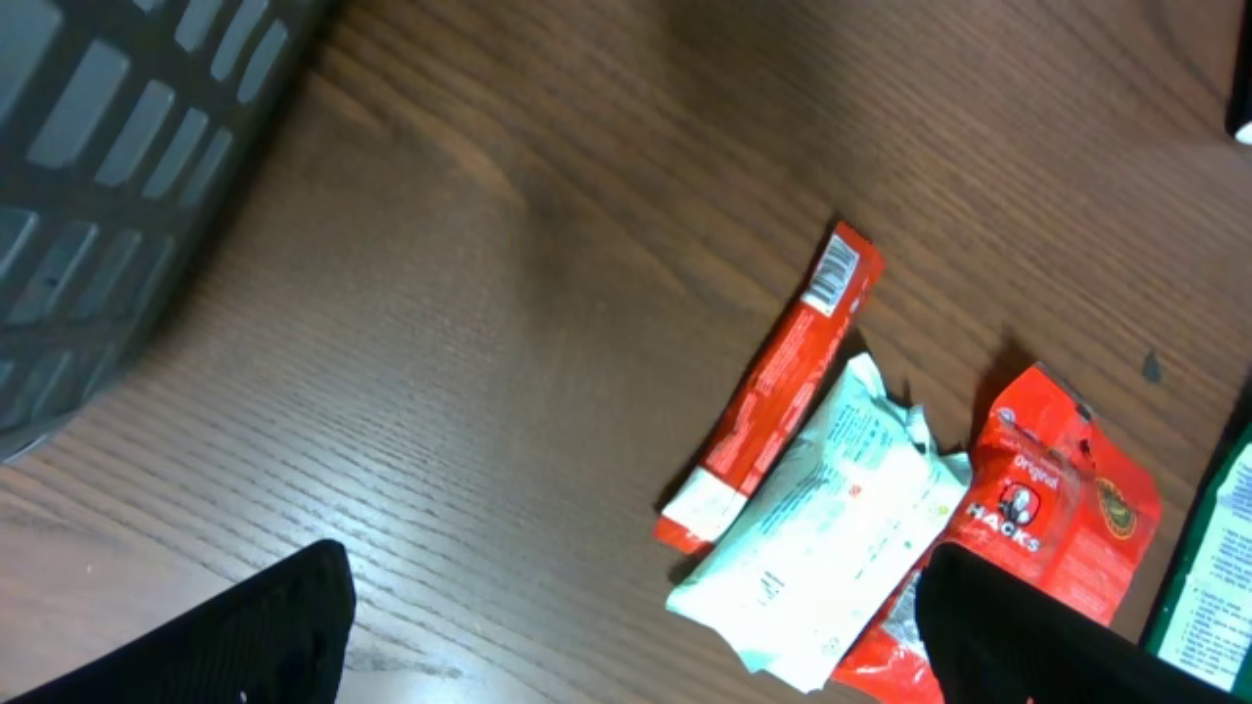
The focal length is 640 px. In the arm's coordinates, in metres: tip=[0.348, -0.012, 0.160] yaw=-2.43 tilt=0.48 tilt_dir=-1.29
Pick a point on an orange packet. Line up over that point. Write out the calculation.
Orange packet: pixel (1059, 515)
Going straight down, the gripper lands at: (539, 426)
Offset right in the image ~ 0.219 m
Offset up in the image ~ -0.037 m
Image right, in the arm's axes = (cos(yaw), sin(yaw)) = (cos(-2.43), sin(-2.43)) = (-0.757, -0.653)
Image up, in the arm's axes = (-sin(yaw), cos(yaw)) = (0.653, -0.757)
Move = offset right * image right + offset up * image up = 0.219 * (-0.757, -0.653) + (-0.037) * (0.653, -0.757) = (-0.190, -0.115) m
Target = tip + move = (0.348, -0.012) + (-0.190, -0.115) = (0.158, -0.127) m
Distance to move = sqrt((-0.190)**2 + (-0.115)**2) = 0.222 m
Lined up to begin with (within 0.02 m)? 0.222 >= 0.02, so no
